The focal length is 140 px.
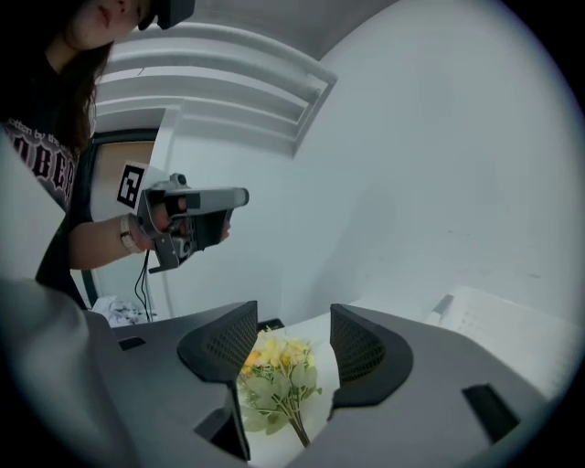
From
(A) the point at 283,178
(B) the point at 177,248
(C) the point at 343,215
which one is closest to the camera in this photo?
(B) the point at 177,248

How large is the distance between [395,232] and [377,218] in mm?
91

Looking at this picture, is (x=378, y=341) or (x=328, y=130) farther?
(x=328, y=130)

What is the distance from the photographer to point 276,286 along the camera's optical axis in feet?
3.586

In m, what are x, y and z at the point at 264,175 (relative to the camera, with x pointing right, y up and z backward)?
(-0.208, 0.442, -0.972)

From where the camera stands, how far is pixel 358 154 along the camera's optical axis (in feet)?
1.756

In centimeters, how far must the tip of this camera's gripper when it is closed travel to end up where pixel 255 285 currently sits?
101.3

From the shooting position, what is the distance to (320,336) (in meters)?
0.350

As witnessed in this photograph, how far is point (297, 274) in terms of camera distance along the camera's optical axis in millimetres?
944

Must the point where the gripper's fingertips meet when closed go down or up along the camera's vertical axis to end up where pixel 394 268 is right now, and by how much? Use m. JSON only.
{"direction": "down", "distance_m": 0.064}

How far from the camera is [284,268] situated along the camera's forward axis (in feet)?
3.499

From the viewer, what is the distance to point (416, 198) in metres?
0.346

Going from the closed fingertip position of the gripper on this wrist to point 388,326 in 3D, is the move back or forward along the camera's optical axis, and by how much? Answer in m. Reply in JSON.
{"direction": "back", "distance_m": 0.057}

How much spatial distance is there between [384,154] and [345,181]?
0.701 ft

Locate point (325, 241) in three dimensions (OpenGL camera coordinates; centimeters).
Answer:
(17.5, -3.9, -71.8)

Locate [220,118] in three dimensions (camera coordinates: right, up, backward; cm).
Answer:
(-52.1, 84.2, -76.2)

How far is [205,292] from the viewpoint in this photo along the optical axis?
2.776 ft

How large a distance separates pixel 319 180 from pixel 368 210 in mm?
373

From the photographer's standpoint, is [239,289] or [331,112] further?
[239,289]

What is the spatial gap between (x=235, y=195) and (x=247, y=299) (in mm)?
1042

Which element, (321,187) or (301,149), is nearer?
(321,187)

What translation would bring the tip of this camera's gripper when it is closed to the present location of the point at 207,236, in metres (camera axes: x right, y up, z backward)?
(-0.137, 0.050, -0.104)

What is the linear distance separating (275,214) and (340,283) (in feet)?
2.192

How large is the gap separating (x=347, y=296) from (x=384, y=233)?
12.77 inches

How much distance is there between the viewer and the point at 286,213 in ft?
3.491

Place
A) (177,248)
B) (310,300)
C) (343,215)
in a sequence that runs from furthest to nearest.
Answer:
1. (310,300)
2. (343,215)
3. (177,248)

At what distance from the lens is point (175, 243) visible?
0.161 m
